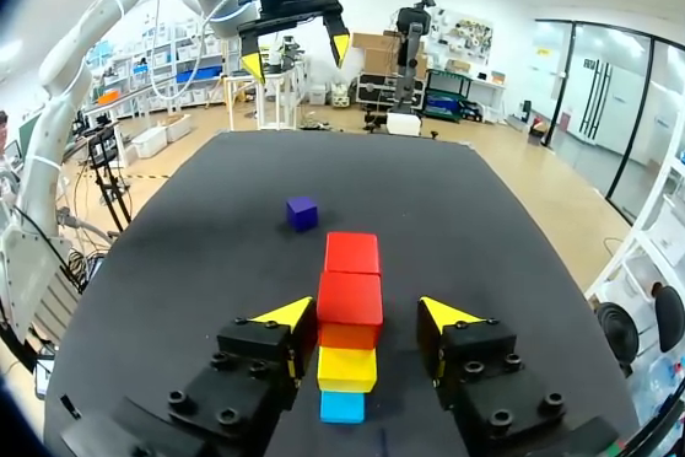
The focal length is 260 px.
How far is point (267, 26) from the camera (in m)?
0.247
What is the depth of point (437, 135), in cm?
292.7
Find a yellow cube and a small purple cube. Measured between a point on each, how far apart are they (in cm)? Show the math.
Yellow cube: at (348, 370), depth ≈ 11.2 cm
Small purple cube: at (301, 209), depth ≈ 31.2 cm
Difference across the image ≈ 11.2 cm
Depth difference = 31.2 − 11.2 = 20.0 cm
Total distance = √(difference across the image² + depth difference²) = √(11.2² + 20.0²) = 22.9 cm
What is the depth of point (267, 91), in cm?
309.5
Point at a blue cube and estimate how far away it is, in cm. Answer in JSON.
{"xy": [341, 407], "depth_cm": 13.6}
